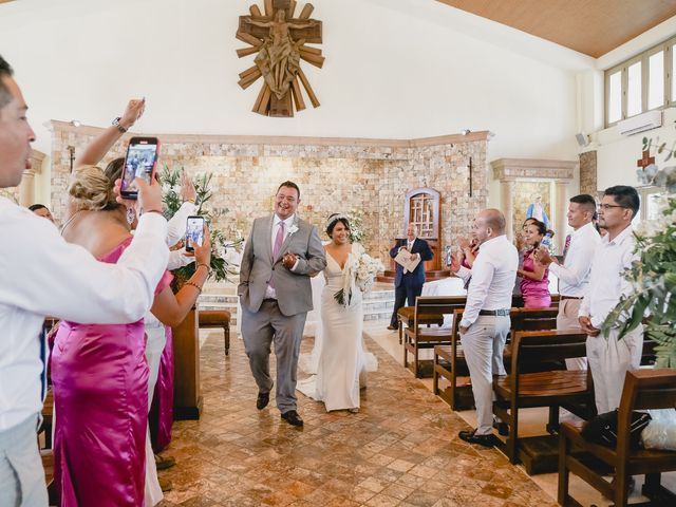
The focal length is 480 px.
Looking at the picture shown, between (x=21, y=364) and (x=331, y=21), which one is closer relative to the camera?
(x=21, y=364)

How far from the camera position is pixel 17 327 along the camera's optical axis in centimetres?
99

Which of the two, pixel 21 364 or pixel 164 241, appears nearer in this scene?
pixel 21 364

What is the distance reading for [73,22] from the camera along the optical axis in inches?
470

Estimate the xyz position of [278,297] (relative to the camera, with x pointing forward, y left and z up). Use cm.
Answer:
(402, 50, -36)

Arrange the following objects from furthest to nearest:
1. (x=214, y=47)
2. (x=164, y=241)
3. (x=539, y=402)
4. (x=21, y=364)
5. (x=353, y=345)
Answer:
(x=214, y=47) > (x=353, y=345) > (x=539, y=402) > (x=164, y=241) > (x=21, y=364)

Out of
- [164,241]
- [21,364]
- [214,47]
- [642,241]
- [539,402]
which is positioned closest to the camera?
[21,364]

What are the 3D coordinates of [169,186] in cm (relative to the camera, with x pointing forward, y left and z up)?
(415, 144, 57)

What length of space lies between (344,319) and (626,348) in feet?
7.48

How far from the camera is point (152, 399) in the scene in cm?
340

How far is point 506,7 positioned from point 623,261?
434 inches

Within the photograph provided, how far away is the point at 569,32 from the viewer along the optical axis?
40.2 ft

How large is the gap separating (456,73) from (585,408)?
1138 cm

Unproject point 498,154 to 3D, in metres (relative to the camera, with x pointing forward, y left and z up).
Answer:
(13.38, -4.42, 2.73)

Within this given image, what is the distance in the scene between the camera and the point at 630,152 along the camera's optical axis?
38.3 feet

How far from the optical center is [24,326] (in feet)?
3.28

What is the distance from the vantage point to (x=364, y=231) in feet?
43.9

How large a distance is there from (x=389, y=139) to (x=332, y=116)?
1642mm

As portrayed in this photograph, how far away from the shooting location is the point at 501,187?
13203mm

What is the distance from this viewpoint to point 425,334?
5461 mm

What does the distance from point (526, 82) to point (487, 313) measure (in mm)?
11725

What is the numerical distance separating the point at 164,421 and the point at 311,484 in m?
1.21
